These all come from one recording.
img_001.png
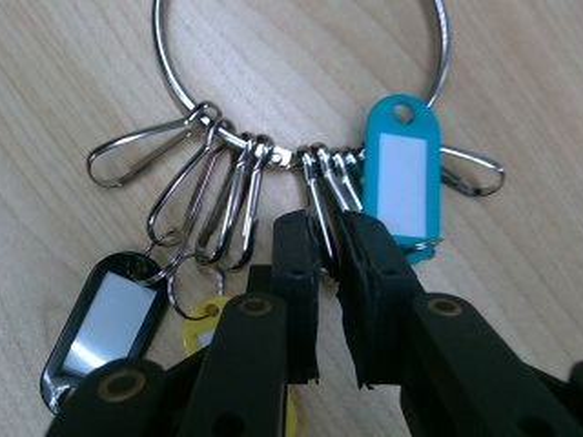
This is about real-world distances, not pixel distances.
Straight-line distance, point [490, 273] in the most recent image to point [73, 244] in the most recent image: 13 cm.
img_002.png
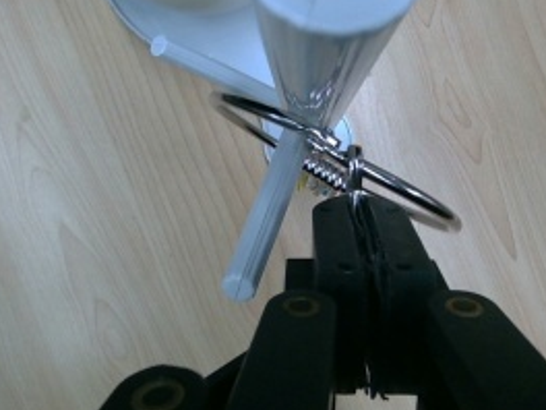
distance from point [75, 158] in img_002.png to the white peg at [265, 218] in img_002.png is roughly 26 cm
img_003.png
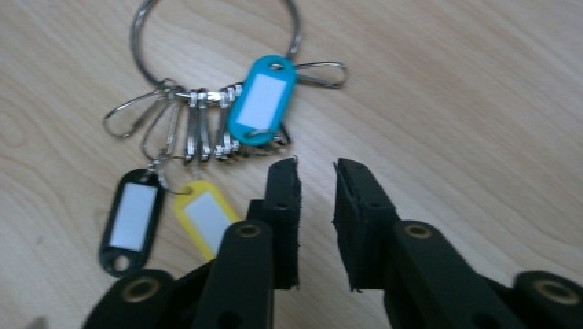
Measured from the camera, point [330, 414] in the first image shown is 12 cm away.
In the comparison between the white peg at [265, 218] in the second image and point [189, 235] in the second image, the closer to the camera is the white peg at [265, 218] in the second image.
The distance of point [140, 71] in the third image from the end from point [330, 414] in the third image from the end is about 12 cm.
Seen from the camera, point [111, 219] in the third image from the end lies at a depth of 12 cm.
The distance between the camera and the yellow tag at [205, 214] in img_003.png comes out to 14 cm.
